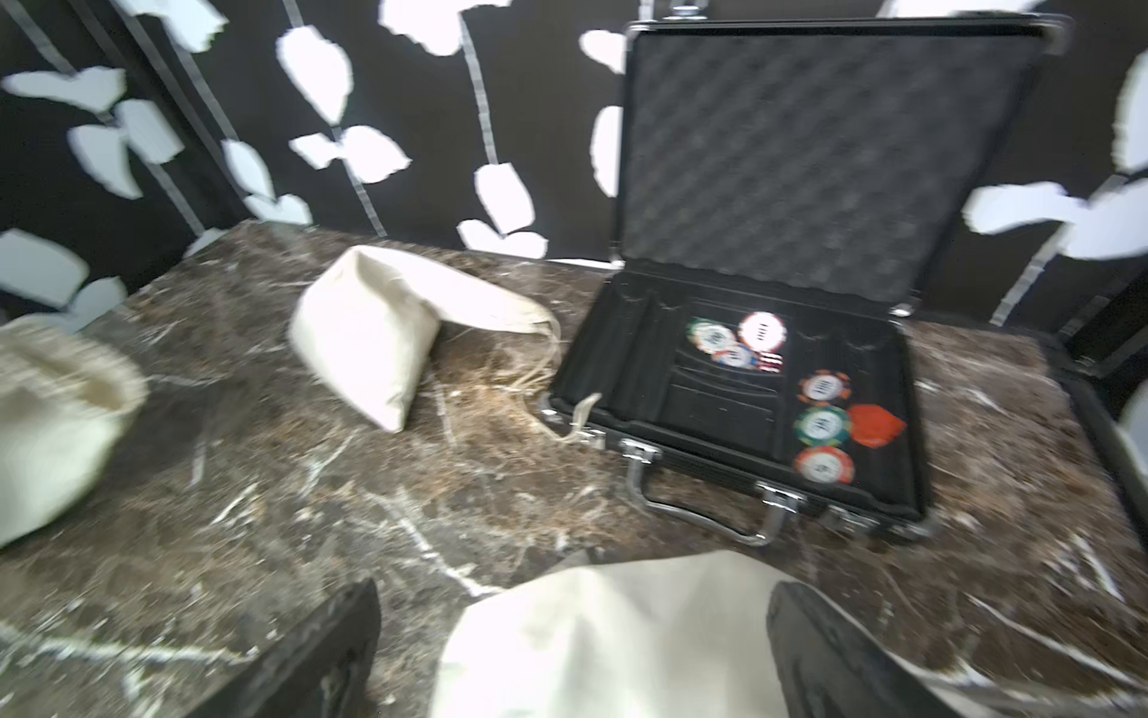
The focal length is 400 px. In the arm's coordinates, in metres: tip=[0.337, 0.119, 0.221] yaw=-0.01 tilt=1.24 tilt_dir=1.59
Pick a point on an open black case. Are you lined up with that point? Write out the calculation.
Open black case: at (776, 404)
Where the gripper would land if it went straight down: (592, 695)
Gap right in the picture: about 0.169 m
Gap up in the picture: about 0.204 m
Picture right, in the arm's axes = (cos(yaw), sin(yaw)) = (cos(-0.01), sin(-0.01)) = (1.000, -0.010)
Picture up, in the arm's axes = (-sin(yaw), cos(yaw)) = (0.010, 1.000)
Move = gap right * picture right + gap up * picture up = 0.169 * (1.000, -0.010) + 0.204 * (0.010, 1.000) = (0.171, 0.202) m
New position = tip + move = (0.337, 0.119) + (0.171, 0.202) = (0.508, 0.321) m
Distance to move = sqrt(0.171^2 + 0.202^2) = 0.265 m
Lined up (within 0.02 m)? 0.265 >= 0.02, so no
